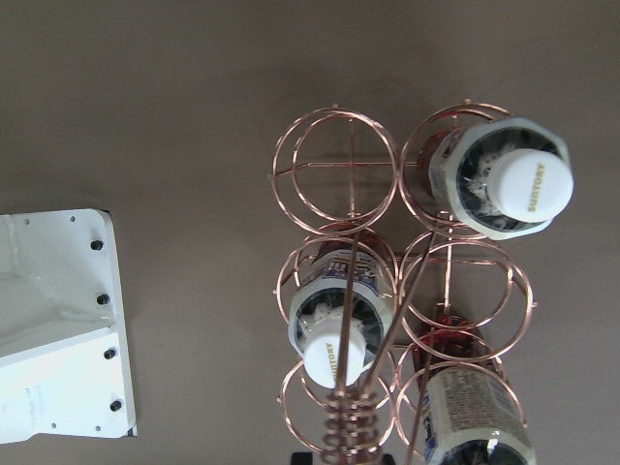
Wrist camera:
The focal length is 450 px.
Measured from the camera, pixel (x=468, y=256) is 43.4 cm away.
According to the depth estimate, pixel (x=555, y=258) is 41.8 cm from the camera.
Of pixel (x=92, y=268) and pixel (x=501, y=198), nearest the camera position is pixel (x=501, y=198).
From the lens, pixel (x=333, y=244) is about 41.1 cm away.
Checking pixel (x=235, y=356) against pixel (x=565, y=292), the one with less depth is pixel (x=565, y=292).
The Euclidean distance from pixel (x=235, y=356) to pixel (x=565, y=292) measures 33.9 cm.
